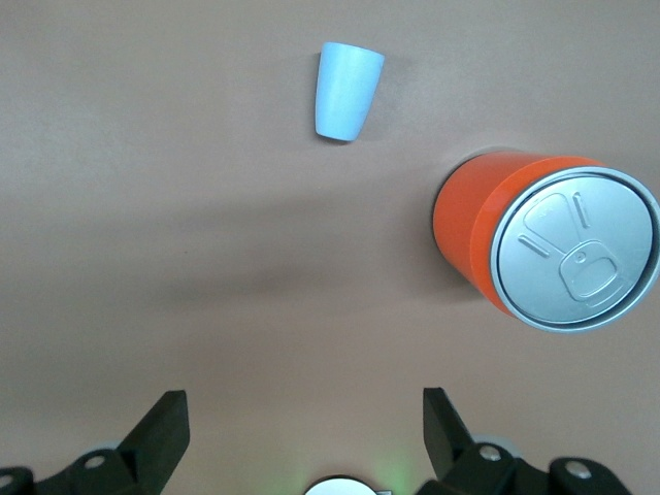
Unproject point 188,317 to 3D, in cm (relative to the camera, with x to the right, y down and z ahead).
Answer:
(-22.5, 10.6, 62.2)

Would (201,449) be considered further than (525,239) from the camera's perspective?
Yes

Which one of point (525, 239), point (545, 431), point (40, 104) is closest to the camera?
point (525, 239)

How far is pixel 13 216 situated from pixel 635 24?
2.938 feet

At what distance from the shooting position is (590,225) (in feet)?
1.216

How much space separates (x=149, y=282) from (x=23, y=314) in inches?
8.43

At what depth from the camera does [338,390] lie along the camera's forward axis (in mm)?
654

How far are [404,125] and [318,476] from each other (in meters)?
0.606

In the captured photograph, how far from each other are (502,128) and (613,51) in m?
0.166

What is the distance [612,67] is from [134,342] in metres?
0.798

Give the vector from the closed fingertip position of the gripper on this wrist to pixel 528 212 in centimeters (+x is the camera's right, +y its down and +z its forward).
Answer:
(19.4, -9.4, 20.7)

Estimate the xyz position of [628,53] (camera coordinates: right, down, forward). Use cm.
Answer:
(38.8, -25.7, 51.9)

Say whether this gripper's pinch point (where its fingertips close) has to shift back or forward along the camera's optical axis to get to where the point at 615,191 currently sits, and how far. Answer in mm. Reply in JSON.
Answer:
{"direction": "forward", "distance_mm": 199}

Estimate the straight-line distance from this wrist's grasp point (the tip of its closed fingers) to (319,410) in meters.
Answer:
0.543

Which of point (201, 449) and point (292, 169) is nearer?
point (292, 169)

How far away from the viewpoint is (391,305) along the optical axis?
0.615 meters

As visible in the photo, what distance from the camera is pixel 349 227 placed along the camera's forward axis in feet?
1.914

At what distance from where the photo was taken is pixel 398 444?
68.1 cm

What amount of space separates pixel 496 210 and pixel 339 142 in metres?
0.250

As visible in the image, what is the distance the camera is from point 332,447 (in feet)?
2.242

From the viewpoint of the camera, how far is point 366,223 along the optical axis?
0.582 m

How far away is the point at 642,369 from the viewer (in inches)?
25.09

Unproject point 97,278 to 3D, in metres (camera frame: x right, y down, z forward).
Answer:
(-0.361, 0.046, 0.608)

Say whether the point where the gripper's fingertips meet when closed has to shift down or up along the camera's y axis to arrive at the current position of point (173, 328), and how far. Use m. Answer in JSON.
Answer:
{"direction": "down", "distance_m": 0.065}

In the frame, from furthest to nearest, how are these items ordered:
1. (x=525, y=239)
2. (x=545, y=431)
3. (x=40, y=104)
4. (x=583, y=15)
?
(x=545, y=431), (x=40, y=104), (x=583, y=15), (x=525, y=239)

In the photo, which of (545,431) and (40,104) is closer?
(40,104)

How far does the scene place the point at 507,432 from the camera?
2.202 ft
